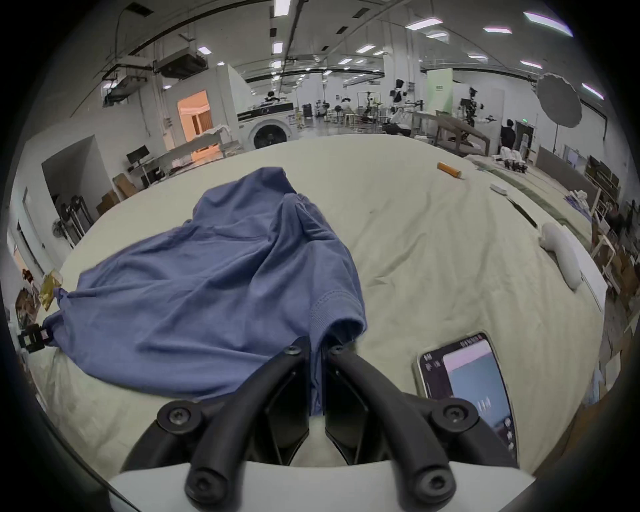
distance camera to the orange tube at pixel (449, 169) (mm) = 389
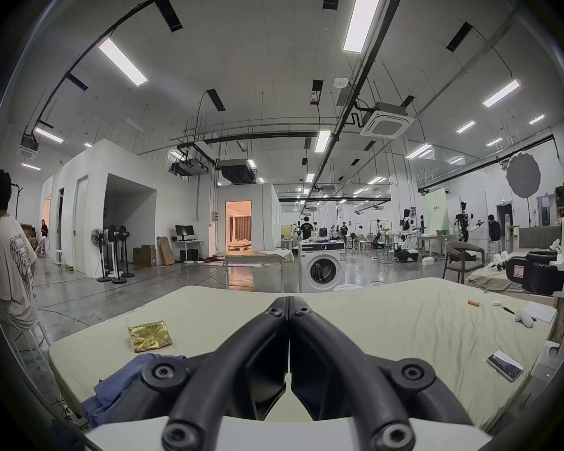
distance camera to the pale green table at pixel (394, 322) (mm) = 624
